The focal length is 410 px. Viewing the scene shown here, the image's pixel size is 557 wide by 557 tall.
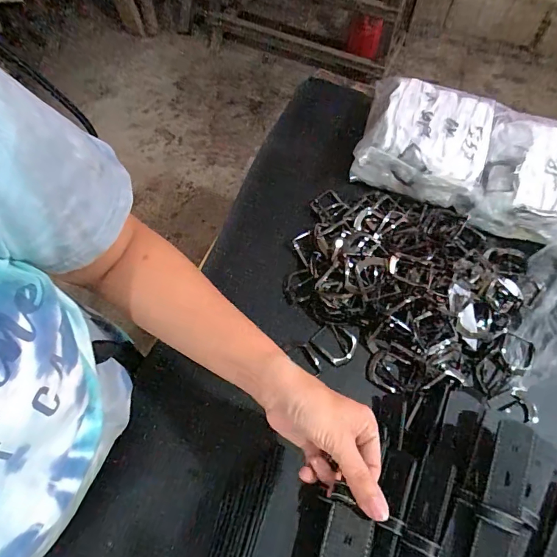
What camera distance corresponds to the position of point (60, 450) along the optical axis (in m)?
0.304

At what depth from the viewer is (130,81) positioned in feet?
5.685

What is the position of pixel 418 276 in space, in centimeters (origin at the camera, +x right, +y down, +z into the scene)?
(17.8, -0.2, 51.9)

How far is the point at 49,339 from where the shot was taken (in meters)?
0.264

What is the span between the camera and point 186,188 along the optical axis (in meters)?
1.557

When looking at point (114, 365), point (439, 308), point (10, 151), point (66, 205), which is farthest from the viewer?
point (439, 308)

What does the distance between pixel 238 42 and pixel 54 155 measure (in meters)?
1.900

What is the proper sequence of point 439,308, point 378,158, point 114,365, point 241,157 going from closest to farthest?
1. point 114,365
2. point 439,308
3. point 378,158
4. point 241,157

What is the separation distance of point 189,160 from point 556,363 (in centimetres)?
140.4

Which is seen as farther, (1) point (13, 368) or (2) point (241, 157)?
(2) point (241, 157)

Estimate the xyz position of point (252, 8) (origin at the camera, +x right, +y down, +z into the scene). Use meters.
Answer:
(-0.111, -1.157, 1.756)

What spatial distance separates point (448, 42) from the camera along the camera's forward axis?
6.512 feet

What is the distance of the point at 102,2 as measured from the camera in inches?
70.74

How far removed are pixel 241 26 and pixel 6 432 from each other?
200.3 cm

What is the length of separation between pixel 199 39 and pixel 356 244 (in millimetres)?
1789

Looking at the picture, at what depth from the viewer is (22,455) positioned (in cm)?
27.0

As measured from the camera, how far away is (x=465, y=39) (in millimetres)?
1978

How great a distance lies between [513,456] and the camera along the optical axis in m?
0.378

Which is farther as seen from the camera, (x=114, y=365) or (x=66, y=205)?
(x=114, y=365)

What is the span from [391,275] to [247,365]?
245 mm

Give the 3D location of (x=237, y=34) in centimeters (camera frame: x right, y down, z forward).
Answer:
(-18.8, -111.4, 187.3)

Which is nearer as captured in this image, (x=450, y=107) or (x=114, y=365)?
(x=114, y=365)

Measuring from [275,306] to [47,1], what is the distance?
1859 mm
